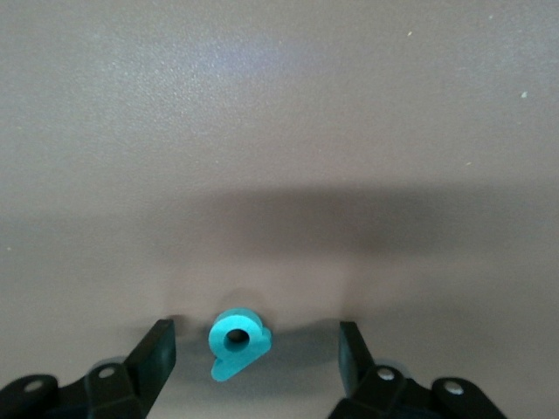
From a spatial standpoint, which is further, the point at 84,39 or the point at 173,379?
the point at 173,379

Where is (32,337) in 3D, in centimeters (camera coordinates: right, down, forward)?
(-11.6, 5.9, 15.6)

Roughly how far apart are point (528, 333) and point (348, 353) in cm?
9.2

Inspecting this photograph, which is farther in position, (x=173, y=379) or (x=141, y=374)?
(x=173, y=379)

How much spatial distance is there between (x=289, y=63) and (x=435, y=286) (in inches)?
4.52

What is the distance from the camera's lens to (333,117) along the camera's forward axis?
5.42 inches

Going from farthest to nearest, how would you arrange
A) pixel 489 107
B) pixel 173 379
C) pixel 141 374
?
pixel 173 379
pixel 489 107
pixel 141 374

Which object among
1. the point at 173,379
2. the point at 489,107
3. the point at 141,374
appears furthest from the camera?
the point at 173,379

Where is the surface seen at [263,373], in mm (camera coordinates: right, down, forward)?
(-9, 76, 158)

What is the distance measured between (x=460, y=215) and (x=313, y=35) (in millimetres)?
97

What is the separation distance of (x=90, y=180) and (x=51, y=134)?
0.024m

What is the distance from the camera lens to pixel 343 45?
0.133 meters

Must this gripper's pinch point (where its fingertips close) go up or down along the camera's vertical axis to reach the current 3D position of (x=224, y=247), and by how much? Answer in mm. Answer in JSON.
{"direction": "up", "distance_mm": 44}

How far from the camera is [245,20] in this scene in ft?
0.431

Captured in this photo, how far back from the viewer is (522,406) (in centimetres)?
16.1

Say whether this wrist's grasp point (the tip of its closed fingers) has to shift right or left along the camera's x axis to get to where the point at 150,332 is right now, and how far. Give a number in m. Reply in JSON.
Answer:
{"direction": "left", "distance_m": 0.043}

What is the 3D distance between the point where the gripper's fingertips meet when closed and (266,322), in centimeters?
1.4

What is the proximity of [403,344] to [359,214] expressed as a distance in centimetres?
6.6

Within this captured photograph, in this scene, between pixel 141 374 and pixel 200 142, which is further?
pixel 200 142

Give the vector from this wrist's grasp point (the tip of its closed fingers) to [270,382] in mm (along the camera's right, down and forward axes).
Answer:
(5, 22, -5)

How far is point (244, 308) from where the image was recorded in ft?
0.499

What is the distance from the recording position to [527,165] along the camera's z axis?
5.53 inches

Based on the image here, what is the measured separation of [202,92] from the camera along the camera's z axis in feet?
0.447

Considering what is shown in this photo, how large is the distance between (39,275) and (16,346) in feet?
0.126

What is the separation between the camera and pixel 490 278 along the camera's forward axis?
15.0 centimetres

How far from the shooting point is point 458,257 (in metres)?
0.148

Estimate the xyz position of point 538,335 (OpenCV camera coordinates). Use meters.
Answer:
(0.118, 0.058, 0.154)
